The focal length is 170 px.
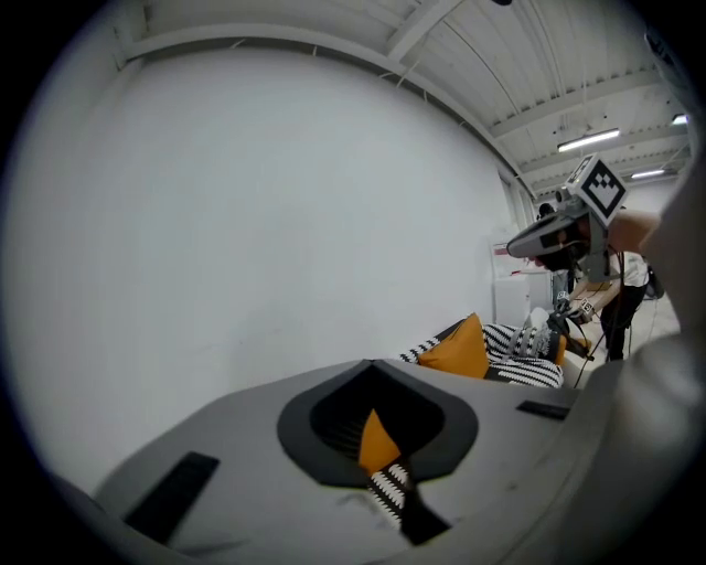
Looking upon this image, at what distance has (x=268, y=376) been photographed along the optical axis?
1.675ft

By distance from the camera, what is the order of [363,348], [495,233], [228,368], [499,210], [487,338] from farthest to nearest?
[499,210]
[495,233]
[487,338]
[363,348]
[228,368]

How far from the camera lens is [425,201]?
3.023 ft

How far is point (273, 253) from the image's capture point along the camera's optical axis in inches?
21.74

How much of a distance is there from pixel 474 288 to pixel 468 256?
0.253 meters

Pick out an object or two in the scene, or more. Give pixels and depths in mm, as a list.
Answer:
- smaller cushion [460, 349]: 662 mm

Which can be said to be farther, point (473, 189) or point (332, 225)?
point (473, 189)

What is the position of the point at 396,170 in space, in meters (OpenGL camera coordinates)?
(0.207, 0.617, -0.837)

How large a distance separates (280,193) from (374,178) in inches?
18.39

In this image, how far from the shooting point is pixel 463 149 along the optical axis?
1.268 meters

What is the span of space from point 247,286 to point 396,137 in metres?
1.179

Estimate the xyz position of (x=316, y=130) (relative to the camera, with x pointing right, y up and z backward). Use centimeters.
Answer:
(-21.5, 72.1, -63.5)

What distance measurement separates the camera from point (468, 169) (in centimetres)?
124.2

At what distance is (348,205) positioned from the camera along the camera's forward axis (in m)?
0.696

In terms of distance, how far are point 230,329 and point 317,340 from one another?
317 mm

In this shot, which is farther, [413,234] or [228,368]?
[413,234]

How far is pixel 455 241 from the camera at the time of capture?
40.58 inches

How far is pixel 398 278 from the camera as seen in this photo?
0.797 meters
